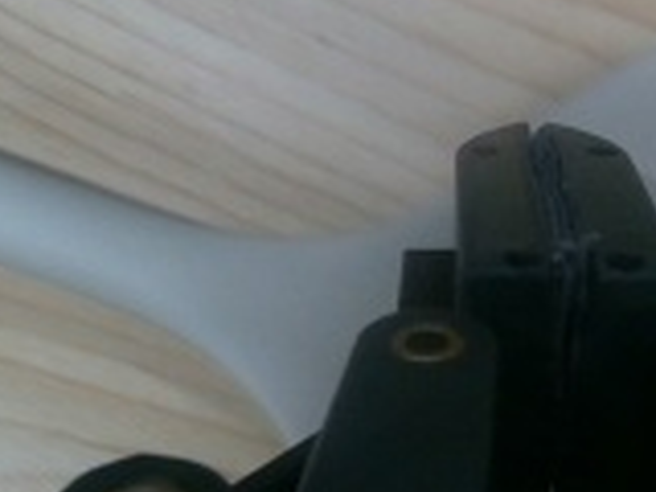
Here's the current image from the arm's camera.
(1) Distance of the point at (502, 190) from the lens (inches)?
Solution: approx. 3 inches
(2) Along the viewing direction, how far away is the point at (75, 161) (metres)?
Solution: approx. 0.14 metres
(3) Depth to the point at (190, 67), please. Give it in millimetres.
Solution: approx. 139 millimetres
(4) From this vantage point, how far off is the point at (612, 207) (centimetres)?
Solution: approx. 8 centimetres
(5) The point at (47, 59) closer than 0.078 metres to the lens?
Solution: no
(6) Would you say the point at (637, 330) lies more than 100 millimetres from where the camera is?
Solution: no
